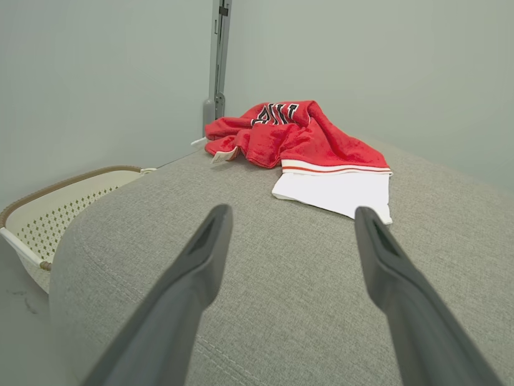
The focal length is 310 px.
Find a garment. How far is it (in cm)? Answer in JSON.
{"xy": [335, 170], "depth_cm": 40.6}
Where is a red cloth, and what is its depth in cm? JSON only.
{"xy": [285, 131], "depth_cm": 40.0}
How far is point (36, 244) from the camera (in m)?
0.599
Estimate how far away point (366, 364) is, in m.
0.218
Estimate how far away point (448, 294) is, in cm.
26.8
